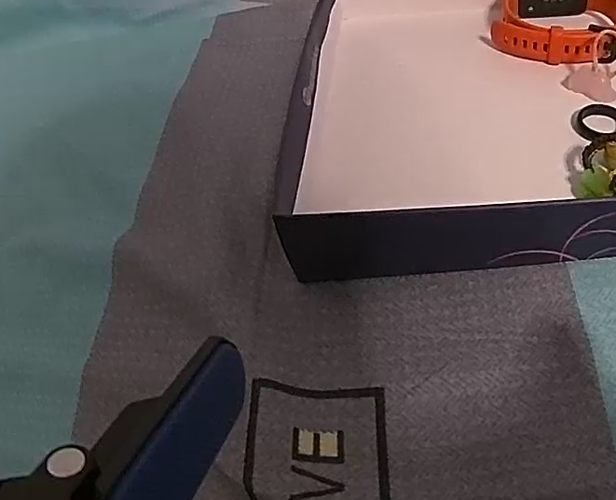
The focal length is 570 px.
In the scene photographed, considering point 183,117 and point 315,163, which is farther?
point 183,117

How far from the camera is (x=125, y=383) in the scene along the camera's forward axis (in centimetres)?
18.3

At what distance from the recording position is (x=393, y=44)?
10.90 inches

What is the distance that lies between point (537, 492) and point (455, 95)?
0.173m

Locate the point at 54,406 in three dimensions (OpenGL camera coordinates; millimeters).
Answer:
(-92, -55, -183)

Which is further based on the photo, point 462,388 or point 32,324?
point 32,324

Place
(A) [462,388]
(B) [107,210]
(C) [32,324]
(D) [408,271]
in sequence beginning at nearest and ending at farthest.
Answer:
(A) [462,388], (D) [408,271], (C) [32,324], (B) [107,210]

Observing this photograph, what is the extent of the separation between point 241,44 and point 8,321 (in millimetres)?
192

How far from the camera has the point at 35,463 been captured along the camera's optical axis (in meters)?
0.169

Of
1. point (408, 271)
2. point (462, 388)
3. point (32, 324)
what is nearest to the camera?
point (462, 388)

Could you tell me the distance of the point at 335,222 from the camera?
0.171 metres

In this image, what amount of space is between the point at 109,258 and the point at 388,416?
4.98 inches

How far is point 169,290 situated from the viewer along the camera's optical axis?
0.205 meters

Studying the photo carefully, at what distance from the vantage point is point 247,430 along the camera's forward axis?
16.5 centimetres

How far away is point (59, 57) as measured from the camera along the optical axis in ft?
1.190

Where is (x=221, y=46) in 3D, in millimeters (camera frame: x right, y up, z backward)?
(-53, 112, -309)

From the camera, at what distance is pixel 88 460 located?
0.262 ft

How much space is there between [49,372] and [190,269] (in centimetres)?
6.7

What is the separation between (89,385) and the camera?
18.6 cm

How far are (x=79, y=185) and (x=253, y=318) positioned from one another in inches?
4.85

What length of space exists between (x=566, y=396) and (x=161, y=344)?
5.10 inches

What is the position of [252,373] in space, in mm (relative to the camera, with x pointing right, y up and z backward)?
(-19, -38, -177)

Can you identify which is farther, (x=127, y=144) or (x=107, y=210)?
(x=127, y=144)
